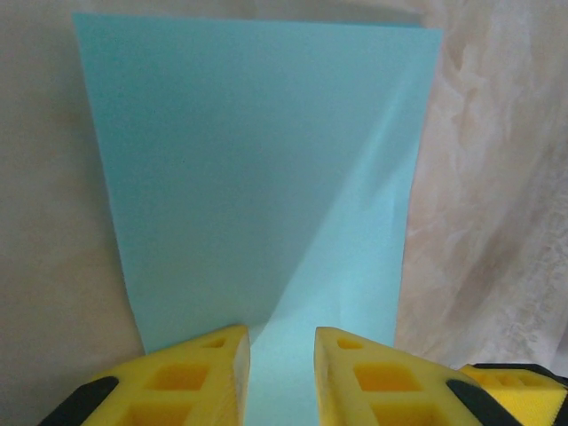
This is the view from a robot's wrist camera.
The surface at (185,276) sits 3in from the camera.
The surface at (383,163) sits 4in from the camera.
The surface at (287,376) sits 4in from the camera.
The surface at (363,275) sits 5in from the camera.
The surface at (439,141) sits 5in from the camera.
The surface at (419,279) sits 6in from the camera.
